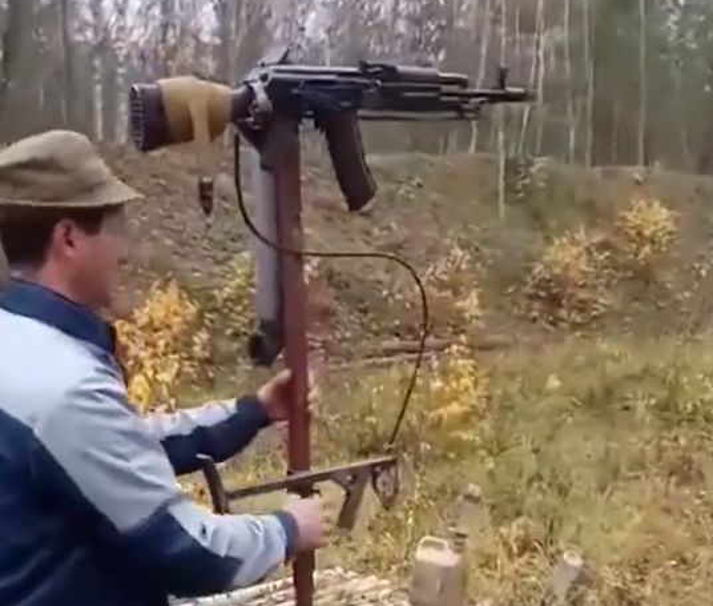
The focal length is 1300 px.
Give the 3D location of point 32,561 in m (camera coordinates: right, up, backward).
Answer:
(-0.30, -0.24, -1.19)

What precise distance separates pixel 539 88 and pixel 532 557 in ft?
6.93

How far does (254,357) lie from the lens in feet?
5.82

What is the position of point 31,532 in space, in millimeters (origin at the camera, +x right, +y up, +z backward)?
(-296, -208, -1185)

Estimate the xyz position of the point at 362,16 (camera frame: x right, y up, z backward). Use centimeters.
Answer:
(2, 86, -391)

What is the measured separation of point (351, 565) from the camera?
3331mm

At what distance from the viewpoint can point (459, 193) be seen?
486 cm

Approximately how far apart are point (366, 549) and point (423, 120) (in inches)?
64.3

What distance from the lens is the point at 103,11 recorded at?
13.9 ft

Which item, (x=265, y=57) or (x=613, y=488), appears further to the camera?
(x=613, y=488)

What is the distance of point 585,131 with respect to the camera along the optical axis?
5075mm

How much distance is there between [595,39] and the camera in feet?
16.5

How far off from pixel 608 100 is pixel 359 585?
2.60 m

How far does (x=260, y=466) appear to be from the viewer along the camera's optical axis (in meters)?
3.58

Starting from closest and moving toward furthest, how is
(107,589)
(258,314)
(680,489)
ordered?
(107,589) < (258,314) < (680,489)

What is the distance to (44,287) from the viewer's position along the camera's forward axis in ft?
4.07

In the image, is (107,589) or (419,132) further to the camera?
(419,132)

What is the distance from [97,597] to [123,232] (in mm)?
357

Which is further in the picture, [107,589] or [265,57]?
[265,57]

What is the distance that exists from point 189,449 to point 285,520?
25 cm

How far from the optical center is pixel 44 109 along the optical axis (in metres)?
4.38

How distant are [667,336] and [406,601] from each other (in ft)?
5.56

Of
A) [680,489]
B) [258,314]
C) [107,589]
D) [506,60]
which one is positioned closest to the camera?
[107,589]
